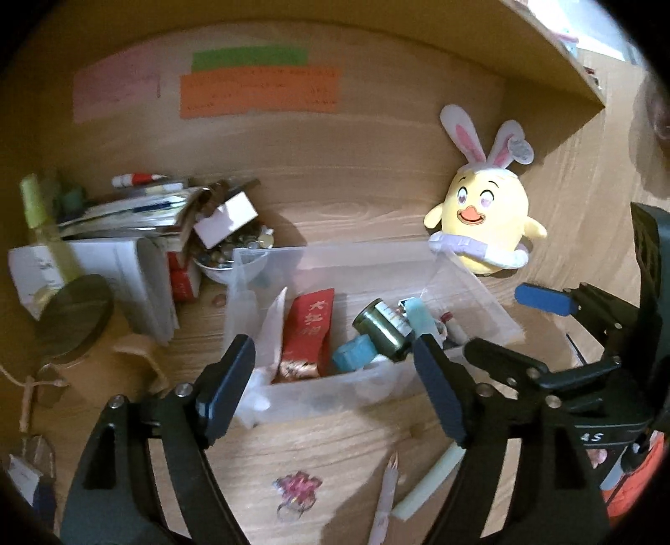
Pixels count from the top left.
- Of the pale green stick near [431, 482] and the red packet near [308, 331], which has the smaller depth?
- It looks like the pale green stick is nearer.
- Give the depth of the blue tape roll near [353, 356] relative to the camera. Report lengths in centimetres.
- Somewhere near 21.7 cm.
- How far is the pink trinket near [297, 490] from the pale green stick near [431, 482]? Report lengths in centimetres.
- approx 10.5 cm
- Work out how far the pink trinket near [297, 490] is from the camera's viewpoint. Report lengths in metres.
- It's about 0.145 m away.
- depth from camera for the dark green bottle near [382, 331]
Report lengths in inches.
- The dark green bottle near [382, 331] sits about 9.2 in away.
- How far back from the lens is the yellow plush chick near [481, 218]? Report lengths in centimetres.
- Looks like 32.7 cm.
